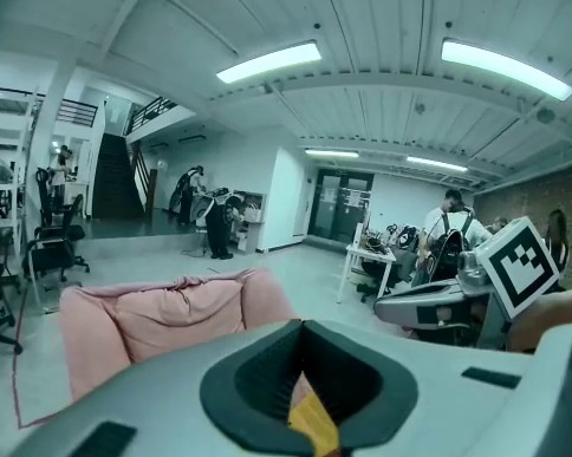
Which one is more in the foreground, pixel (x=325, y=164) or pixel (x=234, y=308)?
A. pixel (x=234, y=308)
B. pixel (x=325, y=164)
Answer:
A
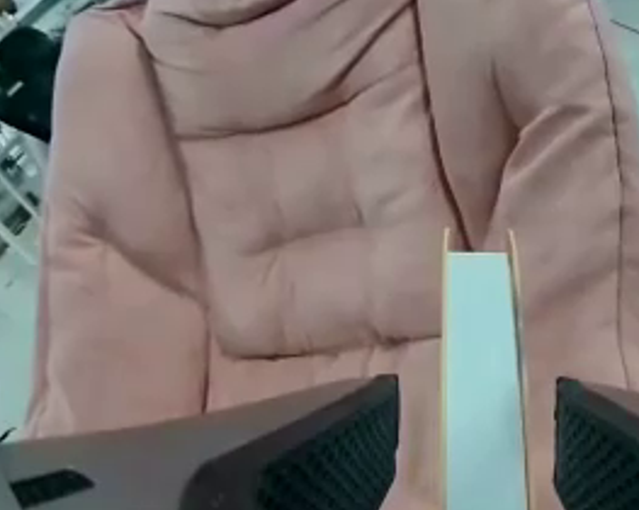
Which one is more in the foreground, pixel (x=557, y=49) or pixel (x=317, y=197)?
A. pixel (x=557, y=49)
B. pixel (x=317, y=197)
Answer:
A
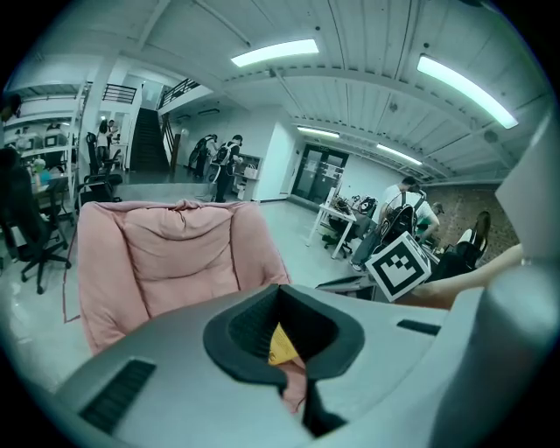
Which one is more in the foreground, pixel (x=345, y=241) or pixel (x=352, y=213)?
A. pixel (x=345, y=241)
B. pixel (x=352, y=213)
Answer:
B
